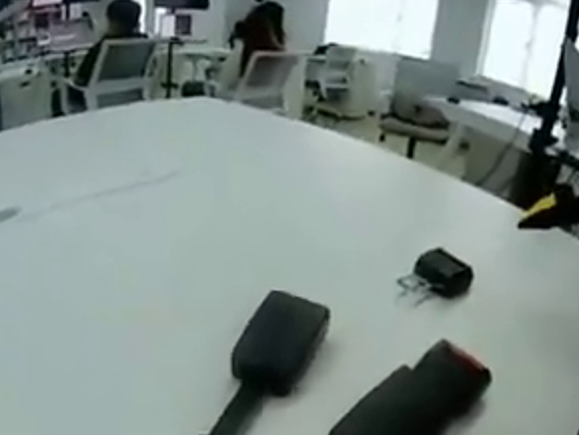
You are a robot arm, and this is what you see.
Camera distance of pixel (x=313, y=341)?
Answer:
27.8cm
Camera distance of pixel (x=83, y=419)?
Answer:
21.0cm
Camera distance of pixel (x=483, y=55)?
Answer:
429.5cm
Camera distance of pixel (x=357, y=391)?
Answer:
27.0cm
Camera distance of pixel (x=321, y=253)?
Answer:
44.1cm
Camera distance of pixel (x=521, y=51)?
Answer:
398.6cm
